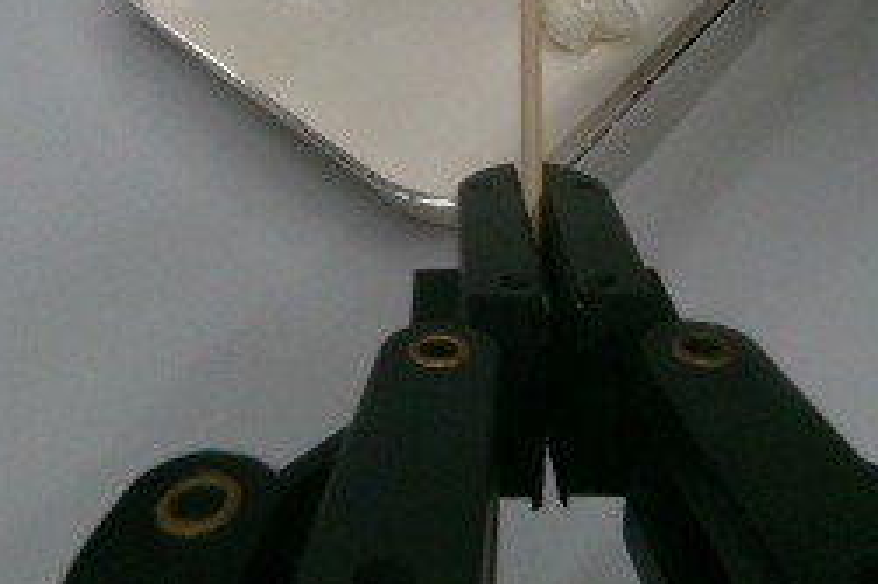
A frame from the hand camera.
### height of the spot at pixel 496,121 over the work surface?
0.000 meters

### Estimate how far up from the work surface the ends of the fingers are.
0.045 meters

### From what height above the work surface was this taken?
0.140 meters

